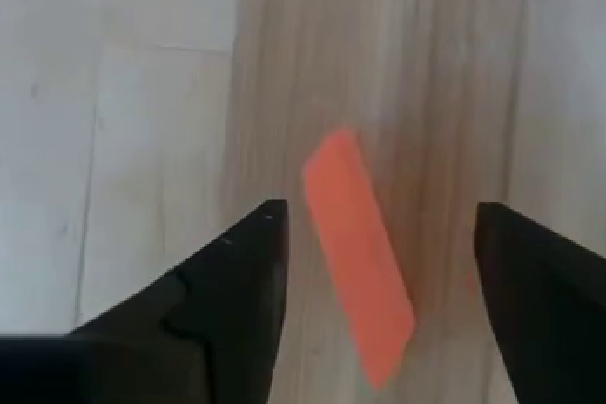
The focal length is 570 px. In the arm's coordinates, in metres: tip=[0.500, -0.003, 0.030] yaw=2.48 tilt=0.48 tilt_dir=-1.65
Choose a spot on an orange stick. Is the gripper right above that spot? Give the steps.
Orange stick: pixel (357, 255)
Spot straight below the gripper: (411, 206)
Gap right in the image ≈ -0.014 m
Gap up in the image ≈ -0.012 m
Image right, in the arm's axes = (cos(yaw), sin(yaw)) = (cos(2.48), sin(2.48)) = (-0.789, 0.614)
Image up, in the arm's axes = (-sin(yaw), cos(yaw)) = (-0.614, -0.789)
Move = gap right × image right + gap up × image up = -0.014 × (-0.789, 0.614) + (-0.012) × (-0.614, -0.789) = (0.018, 0.001) m
Goal = tip + move = (0.500, -0.003) + (0.018, 0.001) = (0.518, -0.002) m
Distance to move = √(0.018² + 0.001²) = 0.018 m
Lined up (within 0.02 m)? 0.018 < 0.02, so yes
